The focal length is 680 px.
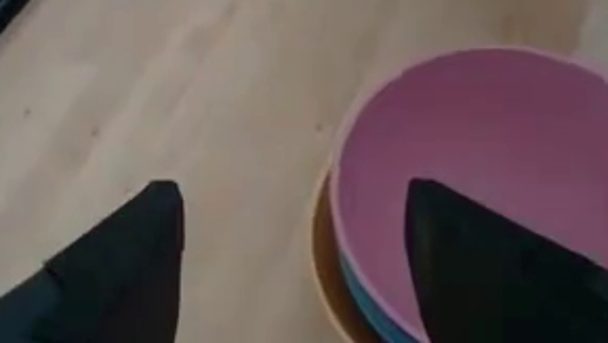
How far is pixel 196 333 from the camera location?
1.375 feet

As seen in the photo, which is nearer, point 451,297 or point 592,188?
point 451,297

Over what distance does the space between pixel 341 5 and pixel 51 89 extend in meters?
0.250

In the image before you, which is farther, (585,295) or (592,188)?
(592,188)

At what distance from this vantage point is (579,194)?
13.44 inches

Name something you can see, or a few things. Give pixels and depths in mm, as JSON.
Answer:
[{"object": "pink bowl", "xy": [518, 186], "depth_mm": 357}]

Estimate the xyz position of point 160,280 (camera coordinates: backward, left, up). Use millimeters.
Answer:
(-87, 18, -14)

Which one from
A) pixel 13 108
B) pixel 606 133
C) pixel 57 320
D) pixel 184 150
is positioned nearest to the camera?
pixel 57 320

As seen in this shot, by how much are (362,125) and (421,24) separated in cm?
22.6

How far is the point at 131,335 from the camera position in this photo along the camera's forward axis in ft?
0.243

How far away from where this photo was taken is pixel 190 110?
510 millimetres

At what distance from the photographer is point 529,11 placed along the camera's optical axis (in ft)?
1.651

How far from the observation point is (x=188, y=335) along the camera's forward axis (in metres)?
0.419

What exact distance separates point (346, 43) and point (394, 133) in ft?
0.666

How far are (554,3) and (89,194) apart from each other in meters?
0.365

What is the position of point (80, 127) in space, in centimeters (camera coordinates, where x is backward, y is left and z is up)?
(-52.1, 17.5, 3.5)

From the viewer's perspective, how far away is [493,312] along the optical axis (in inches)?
3.27

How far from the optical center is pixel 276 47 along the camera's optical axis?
52.9cm
